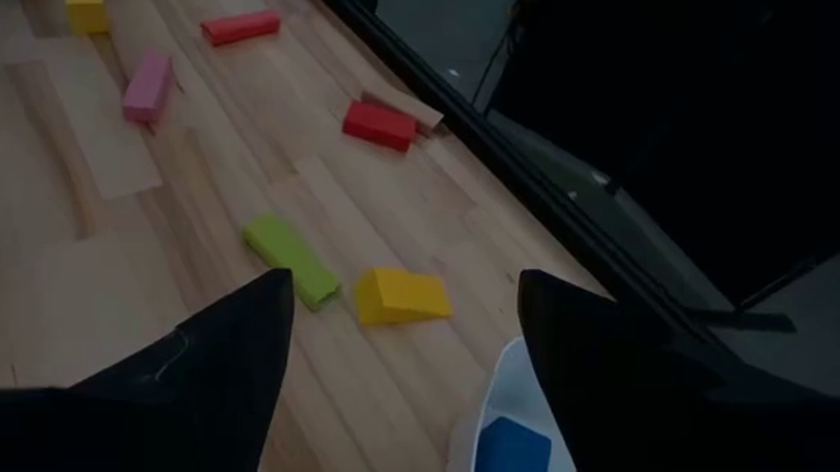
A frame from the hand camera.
- If a card slides sideways across the lens and the green block at pixel (271, 236) is still visible after the yellow block at pixel (400, 296) is hidden, which side did the card come from, left or right?
= right
- Coming at the green block at pixel (271, 236) from the same side as the yellow block at pixel (400, 296): is that the left or right in the camera image?
= right
